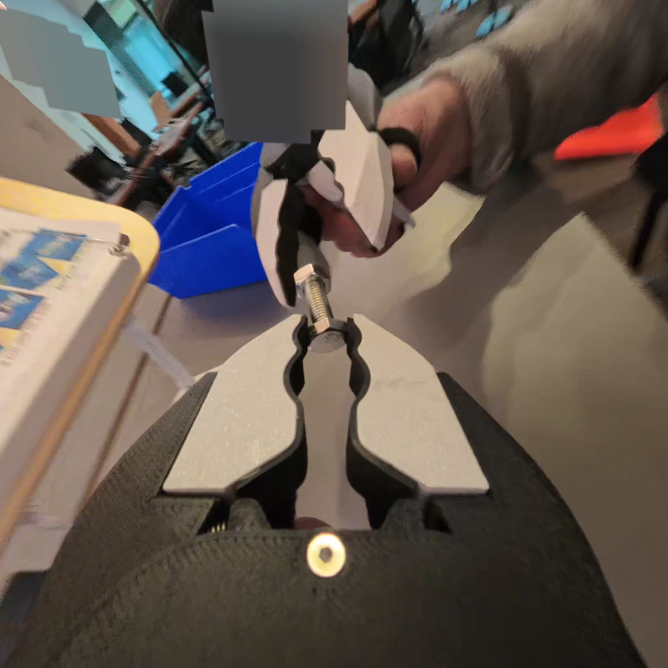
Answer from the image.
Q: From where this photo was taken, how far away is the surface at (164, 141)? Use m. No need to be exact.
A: 2.86 m.
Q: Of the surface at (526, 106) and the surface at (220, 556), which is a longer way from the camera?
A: The surface at (526, 106).
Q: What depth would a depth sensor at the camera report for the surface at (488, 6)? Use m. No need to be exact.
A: 2.59 m.
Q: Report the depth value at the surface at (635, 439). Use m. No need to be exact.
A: 0.17 m.
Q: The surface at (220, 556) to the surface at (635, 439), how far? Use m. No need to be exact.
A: 0.22 m.
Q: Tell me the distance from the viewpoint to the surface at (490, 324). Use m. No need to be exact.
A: 0.24 m.
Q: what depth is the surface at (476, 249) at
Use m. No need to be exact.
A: 0.29 m.
